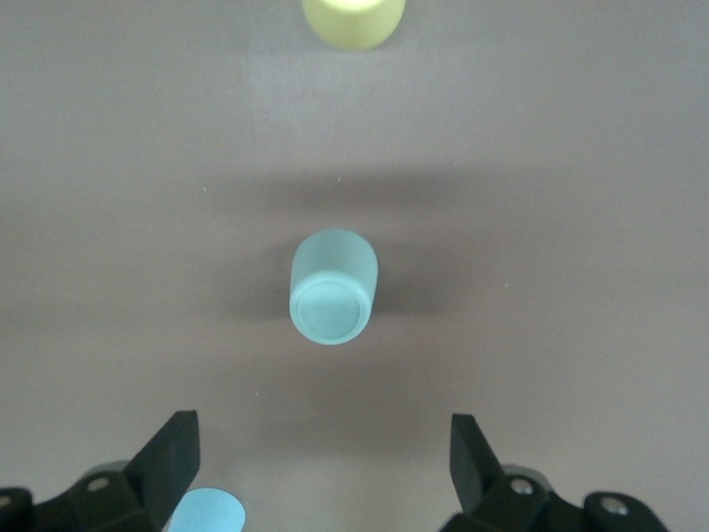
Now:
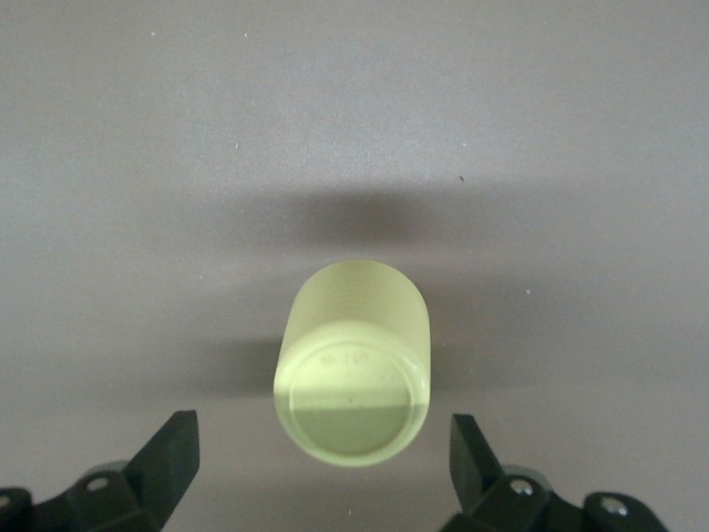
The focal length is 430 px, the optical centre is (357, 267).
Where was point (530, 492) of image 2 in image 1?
on the gripper
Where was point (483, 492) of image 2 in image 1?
on the gripper
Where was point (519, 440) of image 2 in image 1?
[465, 90]
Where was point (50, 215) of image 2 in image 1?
out of view
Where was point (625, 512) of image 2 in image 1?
on the gripper
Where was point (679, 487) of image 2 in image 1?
[576, 130]
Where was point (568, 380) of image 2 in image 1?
[503, 39]
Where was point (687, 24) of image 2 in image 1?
out of view
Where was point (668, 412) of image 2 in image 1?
[573, 67]
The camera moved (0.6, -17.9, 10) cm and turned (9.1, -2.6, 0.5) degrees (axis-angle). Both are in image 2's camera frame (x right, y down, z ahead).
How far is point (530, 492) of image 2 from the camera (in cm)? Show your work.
Same point in image 1: it moves with the camera, so can't triangulate
Depth by eye ≈ 10.2 cm
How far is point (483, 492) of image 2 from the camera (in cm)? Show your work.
Same point in image 1: it moves with the camera, so can't triangulate
Depth by eye ≈ 11.3 cm
